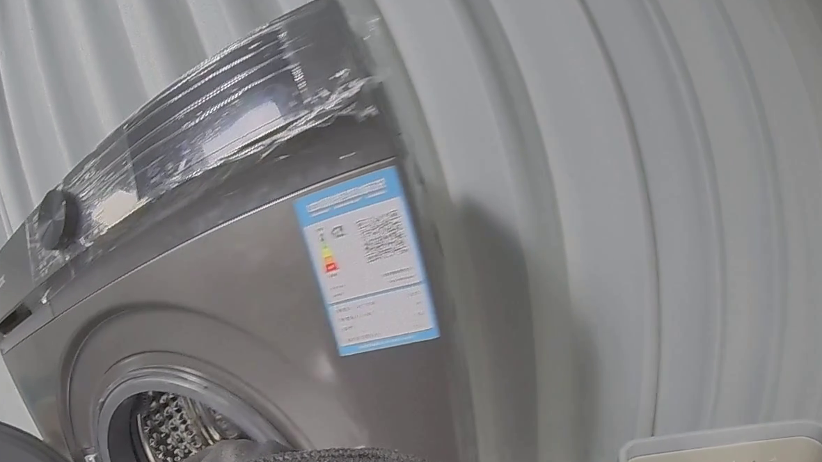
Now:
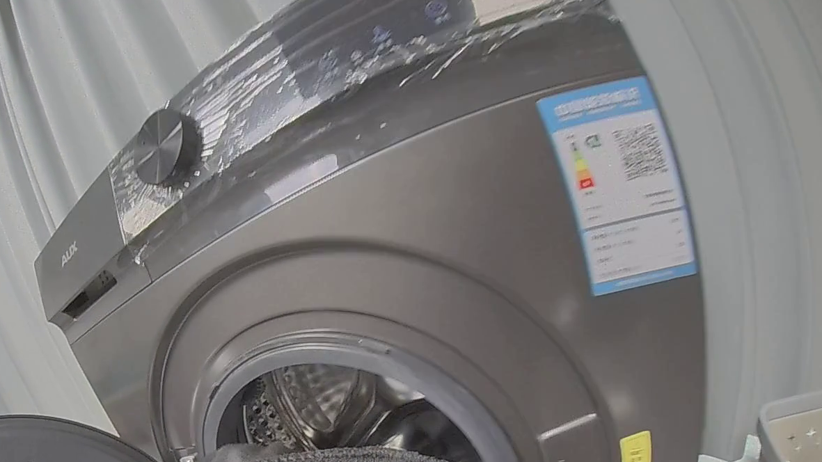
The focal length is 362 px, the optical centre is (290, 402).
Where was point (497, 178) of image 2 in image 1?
[266, 264]
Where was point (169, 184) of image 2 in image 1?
[59, 248]
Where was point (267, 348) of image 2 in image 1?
[133, 377]
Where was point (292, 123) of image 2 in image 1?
[132, 214]
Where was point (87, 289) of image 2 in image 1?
[12, 314]
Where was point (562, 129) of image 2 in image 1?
[313, 223]
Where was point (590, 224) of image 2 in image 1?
[335, 300]
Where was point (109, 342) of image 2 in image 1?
[29, 359]
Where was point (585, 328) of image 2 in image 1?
[335, 381]
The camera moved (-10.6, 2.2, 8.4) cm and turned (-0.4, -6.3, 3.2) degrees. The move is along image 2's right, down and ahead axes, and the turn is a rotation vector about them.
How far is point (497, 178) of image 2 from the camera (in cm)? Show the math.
Same point in image 1: (266, 264)
Lens distortion: too large to triangulate
Depth ≈ 15.9 cm
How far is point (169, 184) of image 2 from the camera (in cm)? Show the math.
Same point in image 1: (59, 248)
Lens distortion: too large to triangulate
Depth ≈ 23.6 cm
